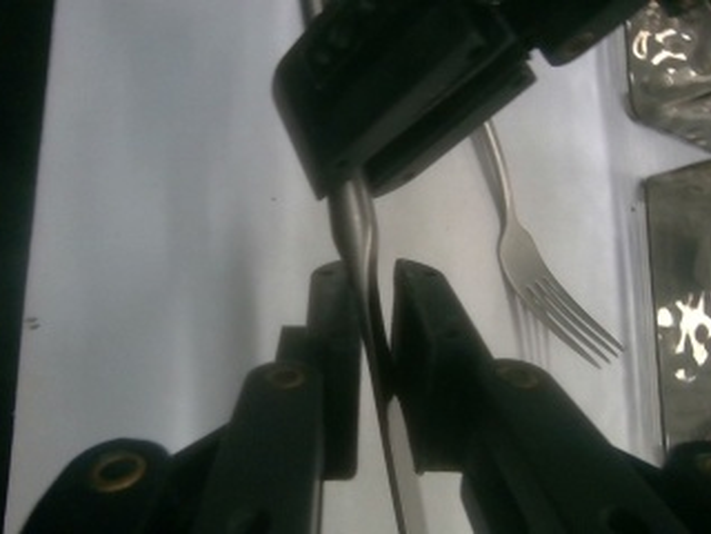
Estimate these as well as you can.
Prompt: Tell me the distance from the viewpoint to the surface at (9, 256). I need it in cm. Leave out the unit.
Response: 11.3

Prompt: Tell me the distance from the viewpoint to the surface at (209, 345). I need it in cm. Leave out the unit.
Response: 13.2

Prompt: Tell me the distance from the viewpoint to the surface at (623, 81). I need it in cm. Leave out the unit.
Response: 26.6

